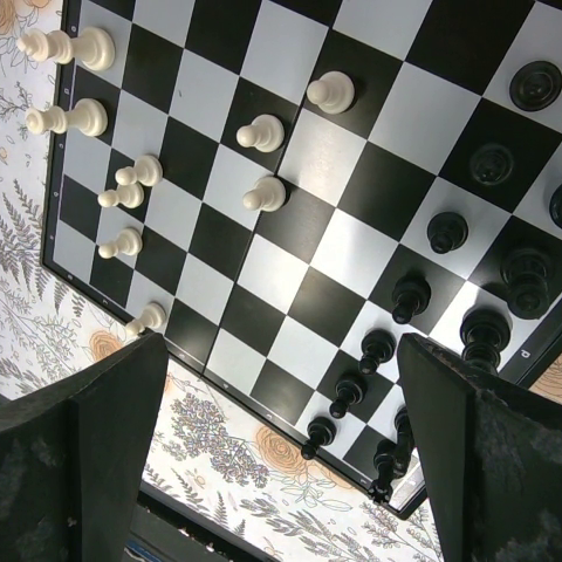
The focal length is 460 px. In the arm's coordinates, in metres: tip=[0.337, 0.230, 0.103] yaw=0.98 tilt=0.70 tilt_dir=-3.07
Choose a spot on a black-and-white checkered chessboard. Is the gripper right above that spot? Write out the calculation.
Black-and-white checkered chessboard: pixel (273, 297)
Where the gripper would land: (354, 279)
Gap right in the picture: about -0.043 m
Gap up in the picture: about -0.016 m
Picture right, in the arm's axes = (cos(yaw), sin(yaw)) = (cos(0.98), sin(0.98)) = (0.557, 0.830)
Picture up, in the arm's axes = (-sin(yaw), cos(yaw)) = (-0.830, 0.557)
Move = gap right * picture right + gap up * picture up = -0.043 * (0.557, 0.830) + (-0.016) * (-0.830, 0.557) = (-0.011, -0.045) m
Target = tip + move = (0.337, 0.230) + (-0.011, -0.045) = (0.326, 0.185) m
Distance to move = sqrt((-0.011)^2 + (-0.045)^2) = 0.046 m
Lined up (within 0.02 m)? 0.046 >= 0.02, so no
